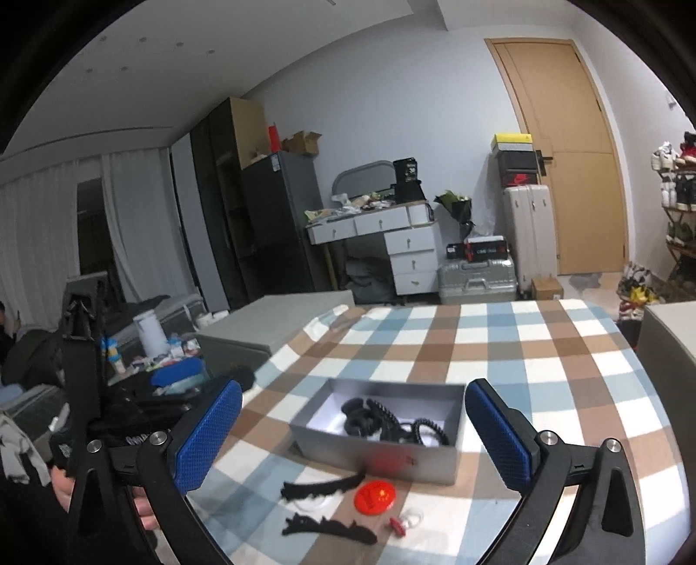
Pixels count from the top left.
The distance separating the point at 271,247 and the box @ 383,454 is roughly 224 centimetres.
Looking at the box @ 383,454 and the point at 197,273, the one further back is the point at 197,273.
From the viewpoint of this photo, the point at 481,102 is 151 centimetres away.
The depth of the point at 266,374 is 51 centimetres.
